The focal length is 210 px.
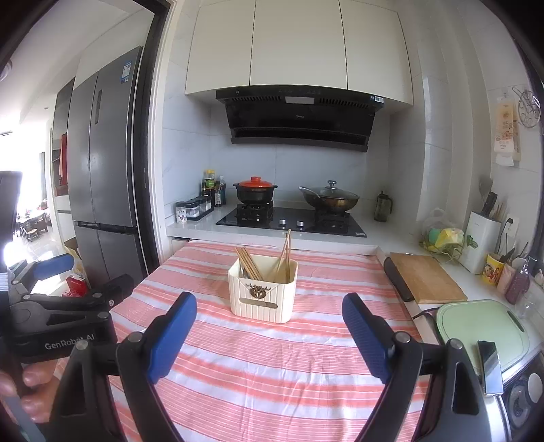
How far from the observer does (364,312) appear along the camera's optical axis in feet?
0.324

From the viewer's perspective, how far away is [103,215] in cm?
98.7

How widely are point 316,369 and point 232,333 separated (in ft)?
0.706

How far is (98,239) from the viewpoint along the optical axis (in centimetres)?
106.7

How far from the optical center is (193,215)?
1091 millimetres

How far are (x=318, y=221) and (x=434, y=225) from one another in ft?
2.020

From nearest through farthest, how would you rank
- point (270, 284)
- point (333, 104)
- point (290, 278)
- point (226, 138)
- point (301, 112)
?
point (270, 284) < point (290, 278) < point (333, 104) < point (301, 112) < point (226, 138)

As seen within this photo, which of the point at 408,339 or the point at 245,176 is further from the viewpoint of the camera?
the point at 245,176

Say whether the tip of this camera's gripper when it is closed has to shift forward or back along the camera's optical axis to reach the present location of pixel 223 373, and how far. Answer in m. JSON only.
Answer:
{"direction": "forward", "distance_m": 0.221}

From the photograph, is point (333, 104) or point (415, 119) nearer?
point (415, 119)

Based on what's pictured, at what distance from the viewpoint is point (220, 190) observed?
1.375 meters

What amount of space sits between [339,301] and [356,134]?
1.008 metres

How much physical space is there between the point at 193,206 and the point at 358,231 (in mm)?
882

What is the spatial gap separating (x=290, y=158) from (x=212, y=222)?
2.241 feet

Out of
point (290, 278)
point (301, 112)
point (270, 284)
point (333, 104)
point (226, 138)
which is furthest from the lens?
point (226, 138)

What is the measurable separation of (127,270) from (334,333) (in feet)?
4.012

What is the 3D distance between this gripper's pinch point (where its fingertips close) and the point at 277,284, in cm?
33.9

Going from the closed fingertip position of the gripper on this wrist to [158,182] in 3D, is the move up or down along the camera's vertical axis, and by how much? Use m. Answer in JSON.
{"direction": "up", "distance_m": 0.285}

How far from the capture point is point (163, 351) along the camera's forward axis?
74mm

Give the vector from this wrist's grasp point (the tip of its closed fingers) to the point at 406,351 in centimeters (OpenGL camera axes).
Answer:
(5.8, -1.3, 6.5)

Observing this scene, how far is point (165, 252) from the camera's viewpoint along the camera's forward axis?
39.04 inches

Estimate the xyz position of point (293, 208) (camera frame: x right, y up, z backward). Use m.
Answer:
(0.167, 0.172, -1.368)

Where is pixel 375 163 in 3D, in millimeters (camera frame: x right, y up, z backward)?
(733, 492, -1234)

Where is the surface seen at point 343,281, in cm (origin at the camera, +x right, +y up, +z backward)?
(26.1, -16.0, -68.4)

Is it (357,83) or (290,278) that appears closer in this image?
(290,278)

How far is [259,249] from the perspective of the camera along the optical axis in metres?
0.894

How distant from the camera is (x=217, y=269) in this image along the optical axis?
729 mm
